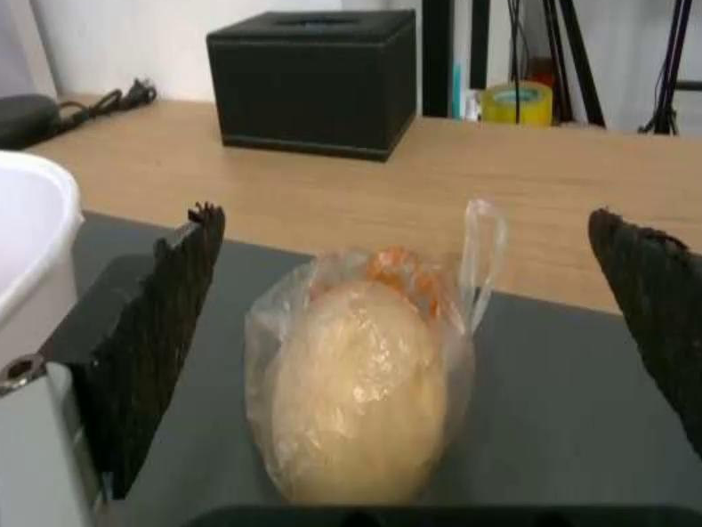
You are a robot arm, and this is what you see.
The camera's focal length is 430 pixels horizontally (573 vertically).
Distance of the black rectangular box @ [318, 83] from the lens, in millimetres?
431 mm
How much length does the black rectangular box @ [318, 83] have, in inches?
8.8 in
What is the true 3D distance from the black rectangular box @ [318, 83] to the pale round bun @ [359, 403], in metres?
0.310 m
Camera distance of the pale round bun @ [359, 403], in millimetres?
166 mm
